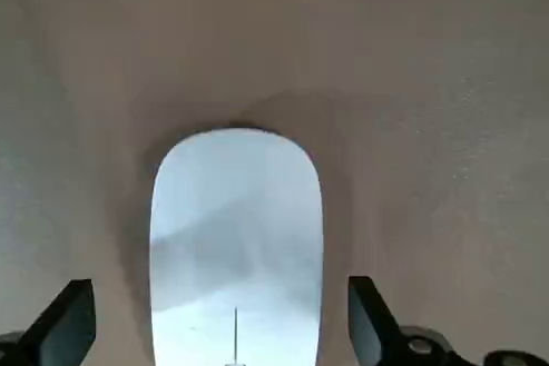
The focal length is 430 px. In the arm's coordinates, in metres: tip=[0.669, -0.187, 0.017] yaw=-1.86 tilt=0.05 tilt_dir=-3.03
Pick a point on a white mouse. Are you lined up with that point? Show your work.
White mouse: pixel (237, 251)
Where the gripper would land: (225, 280)
Gap right in the picture ≈ 0.004 m
Gap up in the picture ≈ 0.017 m
Picture right, in the arm's axes = (cos(yaw), sin(yaw)) = (cos(-1.86), sin(-1.86)) = (-0.285, -0.958)
Picture up, in the arm's axes = (-sin(yaw), cos(yaw)) = (0.958, -0.285)
Move = gap right * picture right + gap up * picture up = 0.004 * (-0.285, -0.958) + 0.017 * (0.958, -0.285) = (0.015, -0.009) m
Goal = tip + move = (0.669, -0.187) + (0.015, -0.009) = (0.684, -0.196) m
Distance to move = sqrt(0.015^2 + (-0.009)^2) = 0.017 m
Lined up (within 0.02 m)? 0.017 < 0.02, so yes
